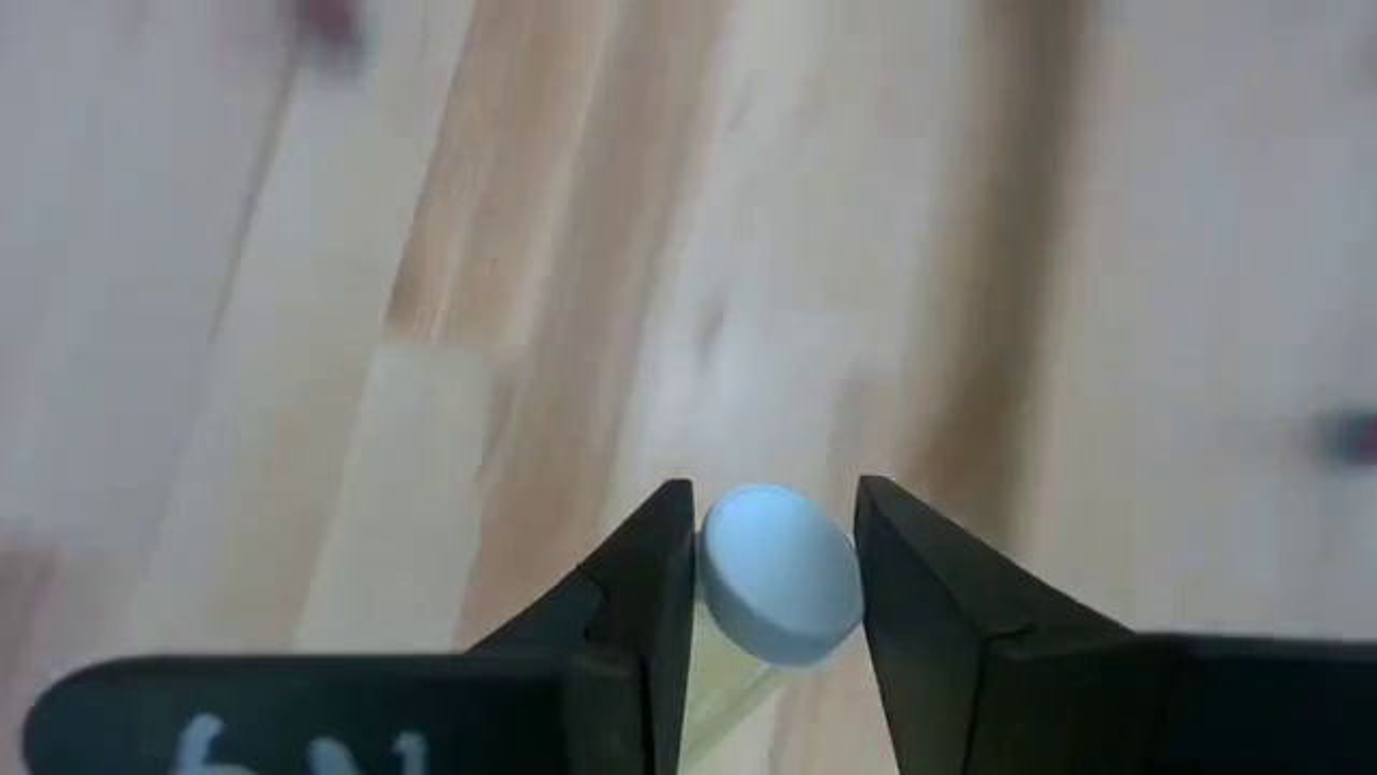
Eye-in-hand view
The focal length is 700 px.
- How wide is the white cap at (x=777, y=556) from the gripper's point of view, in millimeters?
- 26 millimeters
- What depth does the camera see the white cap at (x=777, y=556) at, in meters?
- 0.100 meters
